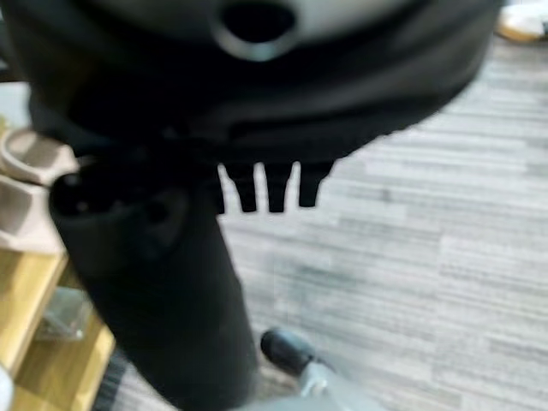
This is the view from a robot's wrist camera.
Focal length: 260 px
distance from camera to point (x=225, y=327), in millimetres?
106 millimetres
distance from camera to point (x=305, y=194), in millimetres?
132 millimetres
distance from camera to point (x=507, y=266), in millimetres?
510 millimetres
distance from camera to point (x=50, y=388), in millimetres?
523 millimetres
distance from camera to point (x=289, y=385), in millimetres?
527 millimetres
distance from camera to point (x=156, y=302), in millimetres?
85 millimetres
